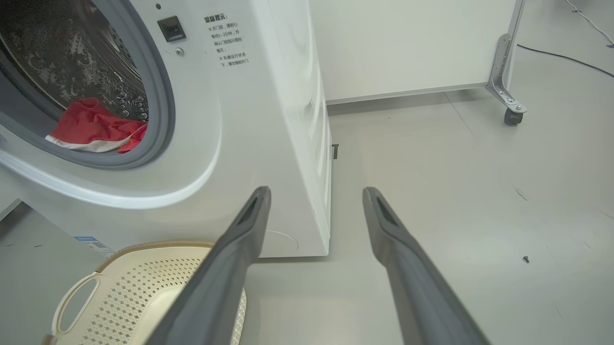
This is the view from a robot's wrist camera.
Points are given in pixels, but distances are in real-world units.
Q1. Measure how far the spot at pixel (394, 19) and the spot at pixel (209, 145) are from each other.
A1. 61.7cm

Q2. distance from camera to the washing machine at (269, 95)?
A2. 22.7cm

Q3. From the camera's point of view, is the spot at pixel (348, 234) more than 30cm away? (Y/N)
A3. Y

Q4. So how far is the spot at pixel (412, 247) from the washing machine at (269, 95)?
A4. 19.5cm

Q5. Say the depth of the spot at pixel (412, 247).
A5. 7.0cm

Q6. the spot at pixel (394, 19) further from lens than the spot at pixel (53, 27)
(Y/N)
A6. Y

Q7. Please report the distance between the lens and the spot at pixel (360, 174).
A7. 62.5cm

